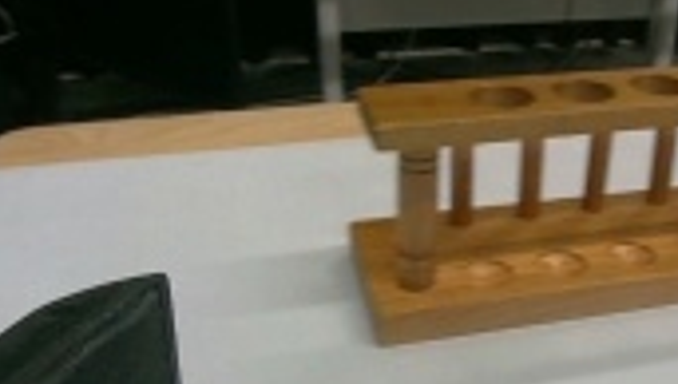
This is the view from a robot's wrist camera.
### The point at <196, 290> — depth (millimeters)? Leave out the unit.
350

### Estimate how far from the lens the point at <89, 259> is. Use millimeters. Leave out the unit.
376

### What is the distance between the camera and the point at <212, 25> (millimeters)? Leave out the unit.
1732

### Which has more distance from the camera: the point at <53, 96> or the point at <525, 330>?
point at <53, 96>

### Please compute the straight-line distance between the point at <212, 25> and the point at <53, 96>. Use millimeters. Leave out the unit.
491

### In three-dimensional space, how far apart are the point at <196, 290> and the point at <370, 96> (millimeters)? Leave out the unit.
110

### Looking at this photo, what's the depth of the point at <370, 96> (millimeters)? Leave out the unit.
296

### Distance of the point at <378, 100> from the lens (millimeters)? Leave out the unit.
292

